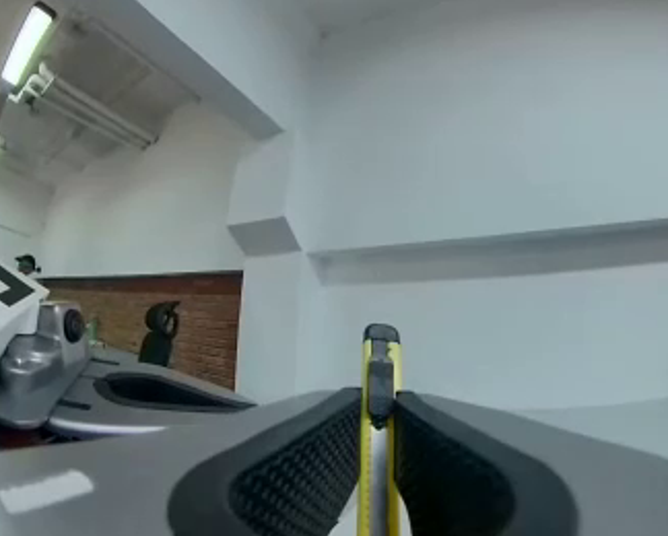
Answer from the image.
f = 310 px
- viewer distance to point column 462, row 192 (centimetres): 132.7
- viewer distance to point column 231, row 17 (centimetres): 135.8
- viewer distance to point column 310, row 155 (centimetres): 178.8
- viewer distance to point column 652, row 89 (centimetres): 86.8
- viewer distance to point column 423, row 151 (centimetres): 146.3
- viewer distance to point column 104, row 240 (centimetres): 318.6
